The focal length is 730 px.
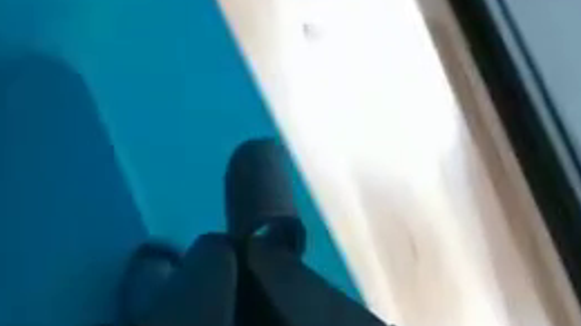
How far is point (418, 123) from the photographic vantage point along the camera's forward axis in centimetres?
32.2

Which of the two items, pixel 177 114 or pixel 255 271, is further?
pixel 177 114

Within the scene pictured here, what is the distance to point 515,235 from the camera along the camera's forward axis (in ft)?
1.057

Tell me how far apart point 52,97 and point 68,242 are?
50mm

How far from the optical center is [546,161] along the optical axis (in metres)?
0.337

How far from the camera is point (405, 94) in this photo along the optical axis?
32.7 cm

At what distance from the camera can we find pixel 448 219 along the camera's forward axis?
0.306 m

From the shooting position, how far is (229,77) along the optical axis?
194 millimetres

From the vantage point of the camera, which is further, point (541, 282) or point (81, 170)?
point (541, 282)

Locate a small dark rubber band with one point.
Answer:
[258, 184]

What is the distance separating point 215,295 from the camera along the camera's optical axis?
0.083m

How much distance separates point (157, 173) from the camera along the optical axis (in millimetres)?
221

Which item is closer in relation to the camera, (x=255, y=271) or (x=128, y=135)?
(x=255, y=271)

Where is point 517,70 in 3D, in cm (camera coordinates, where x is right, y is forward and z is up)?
(10.1, 34.9, 4.2)

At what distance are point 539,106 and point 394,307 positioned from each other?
0.423 ft

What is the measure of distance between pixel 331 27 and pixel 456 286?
120 mm

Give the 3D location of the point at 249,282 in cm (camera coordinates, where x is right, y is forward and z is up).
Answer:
(-0.5, 9.2, -1.5)

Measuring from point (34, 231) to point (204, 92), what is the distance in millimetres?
65
